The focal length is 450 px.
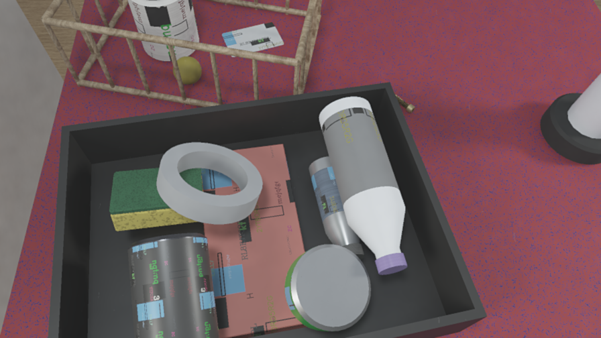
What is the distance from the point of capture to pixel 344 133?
0.499m

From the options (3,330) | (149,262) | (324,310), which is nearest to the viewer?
(149,262)

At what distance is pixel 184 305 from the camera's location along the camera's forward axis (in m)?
0.389

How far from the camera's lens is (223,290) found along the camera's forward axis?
1.563 ft

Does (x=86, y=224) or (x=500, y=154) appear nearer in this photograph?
(x=86, y=224)

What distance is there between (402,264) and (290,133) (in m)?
0.247

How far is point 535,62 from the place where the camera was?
713 mm

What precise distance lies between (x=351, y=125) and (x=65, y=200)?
316mm

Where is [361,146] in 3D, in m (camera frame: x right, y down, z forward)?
(0.067, -0.024, 0.487)

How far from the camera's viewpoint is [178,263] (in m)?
0.397

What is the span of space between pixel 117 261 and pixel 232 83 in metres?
0.296

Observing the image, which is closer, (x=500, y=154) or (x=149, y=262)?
(x=149, y=262)

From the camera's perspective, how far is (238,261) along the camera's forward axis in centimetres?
49.4

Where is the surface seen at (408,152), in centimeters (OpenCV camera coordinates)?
(12.8, -2.0, 53.0)

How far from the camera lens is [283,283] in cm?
48.4

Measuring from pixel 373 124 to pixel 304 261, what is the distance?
17.7cm

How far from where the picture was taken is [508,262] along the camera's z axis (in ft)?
1.757
